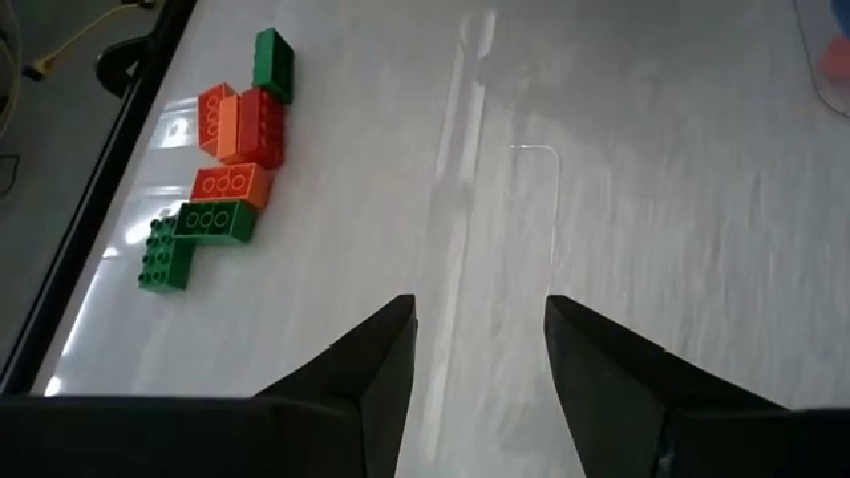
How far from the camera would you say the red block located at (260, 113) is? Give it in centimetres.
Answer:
35.9 cm
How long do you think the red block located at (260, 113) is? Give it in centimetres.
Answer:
6.7 cm
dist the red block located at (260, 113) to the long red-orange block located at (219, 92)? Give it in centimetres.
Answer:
7.0 cm
